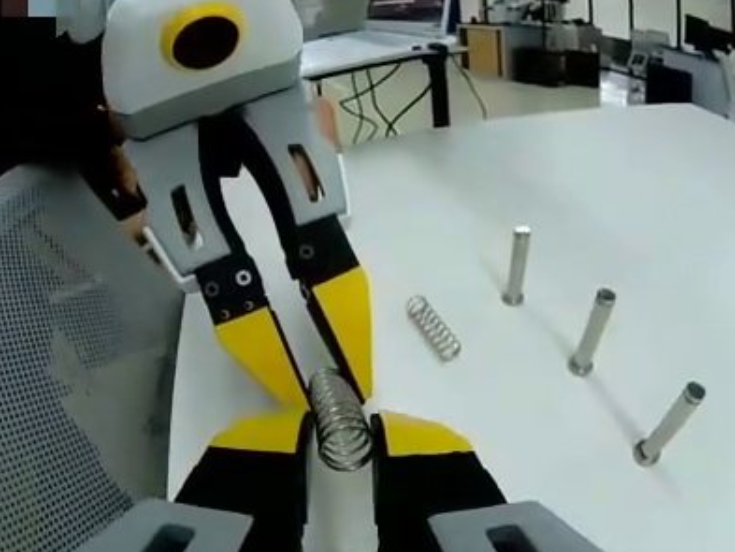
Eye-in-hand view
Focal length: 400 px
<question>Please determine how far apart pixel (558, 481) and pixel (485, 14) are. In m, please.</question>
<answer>~5.981 m</answer>
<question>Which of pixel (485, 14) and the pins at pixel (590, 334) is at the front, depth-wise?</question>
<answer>the pins at pixel (590, 334)</answer>
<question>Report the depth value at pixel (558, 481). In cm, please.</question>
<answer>~16.5 cm</answer>
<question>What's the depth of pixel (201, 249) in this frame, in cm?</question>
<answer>~13.2 cm</answer>
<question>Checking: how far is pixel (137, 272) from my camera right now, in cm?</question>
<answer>~28.4 cm</answer>
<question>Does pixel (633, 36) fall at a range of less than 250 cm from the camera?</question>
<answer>nope</answer>
